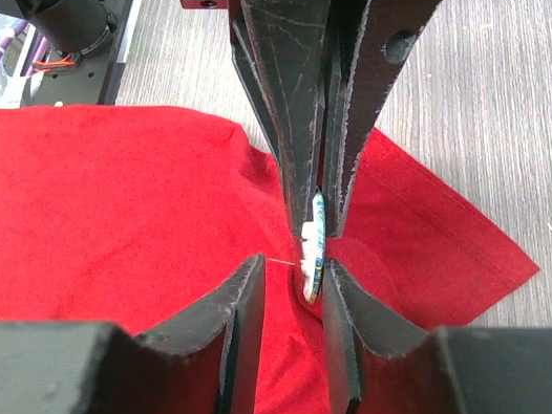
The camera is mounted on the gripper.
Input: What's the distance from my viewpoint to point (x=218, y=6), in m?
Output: Roughly 0.152m from the viewpoint.
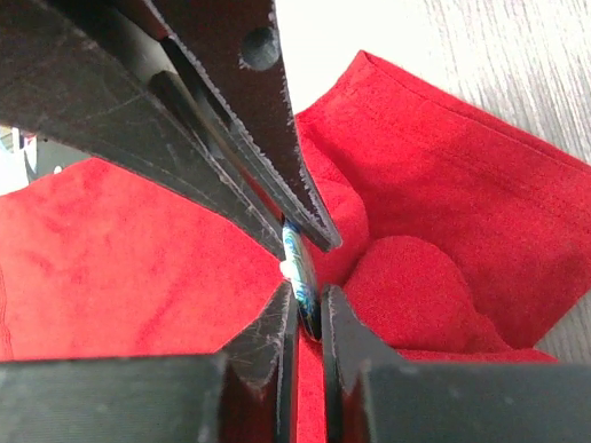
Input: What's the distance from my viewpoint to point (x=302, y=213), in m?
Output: Roughly 0.124m from the viewpoint.
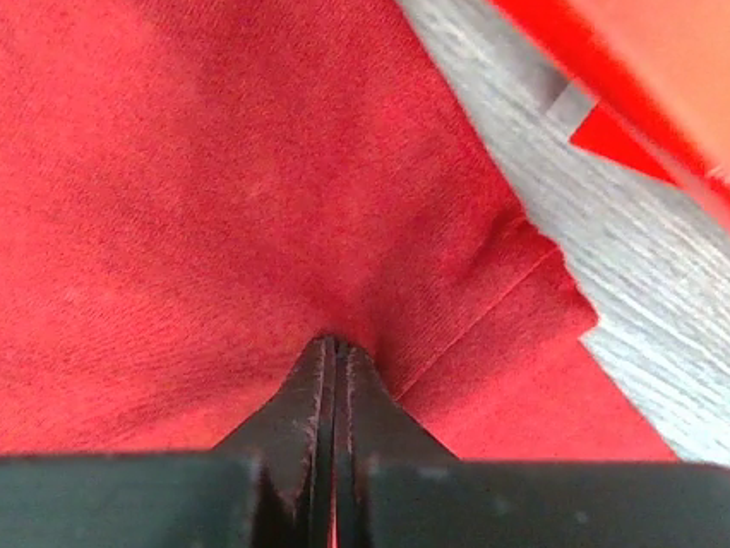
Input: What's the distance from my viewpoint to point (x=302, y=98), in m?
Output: Roughly 0.133m from the viewpoint.
